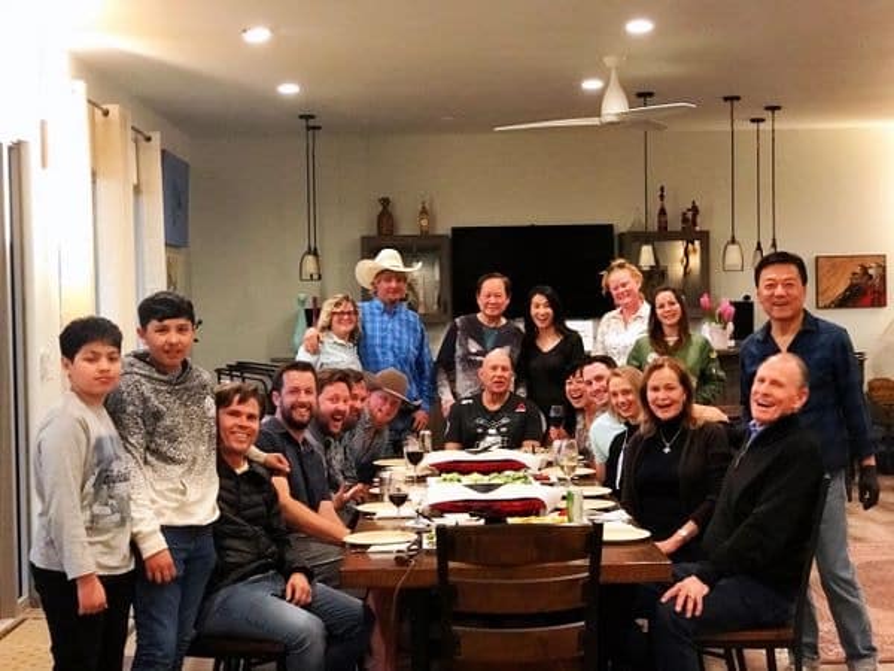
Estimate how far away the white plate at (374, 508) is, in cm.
349.0
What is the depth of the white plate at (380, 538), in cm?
298.6
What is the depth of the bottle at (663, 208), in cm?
912.5
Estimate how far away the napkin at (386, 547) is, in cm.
289.5
